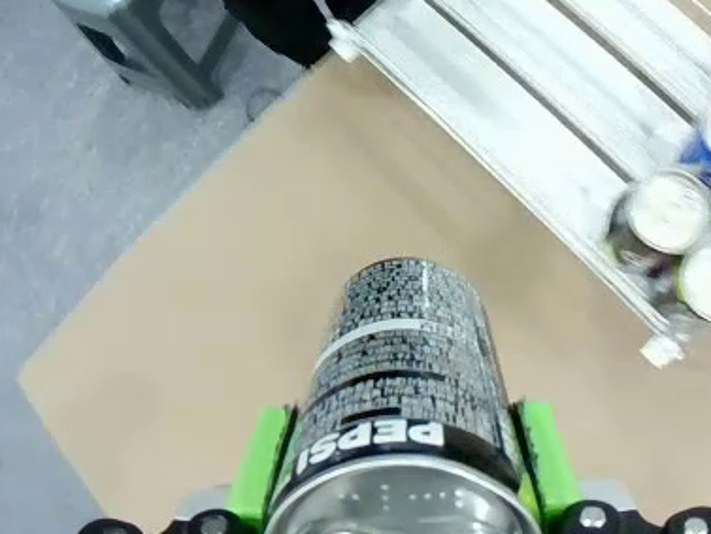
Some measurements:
closer: the spot at (293, 127) or the Pepsi can near (400, 402) ... the Pepsi can near (400, 402)
the rack near (545, 78) depth value ... 51.7 centimetres
the spot at (17, 272) range from camera ... 164.7 centimetres
the spot at (419, 140) range from camera ... 54.0 centimetres
the spot at (204, 336) distance to camera ... 56.1 centimetres
